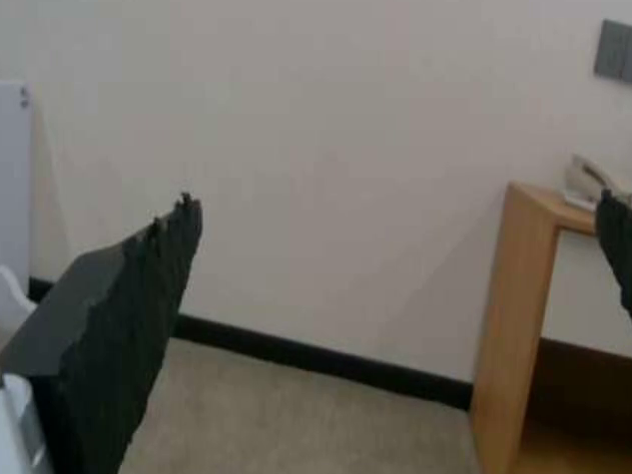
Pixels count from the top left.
(1) Is pixel (x=170, y=156) less than 100 inches away from where the picture was taken?
Solution: Yes
(2) How far away from the viewer does pixel (x=254, y=222) sit? Report lengths in inches.
Solution: 45.8 inches or so.
(3) From the camera, how far is pixel (x=284, y=352)? Report lengths in inches.
Solution: I'd say 47.5 inches.
(4) Work out how far pixel (x=168, y=195) is from the camera's viewpoint. Report lengths in inches.
Solution: Looks like 46.5 inches.
(5) Compare the depth of pixel (x=396, y=91) and pixel (x=196, y=319); which is closer to the camera?
Solution: Should be pixel (x=396, y=91).
(6) Tell me the distance between the camera and pixel (x=74, y=111). Report lengths in inches.
Solution: It's roughly 46.5 inches from the lens.
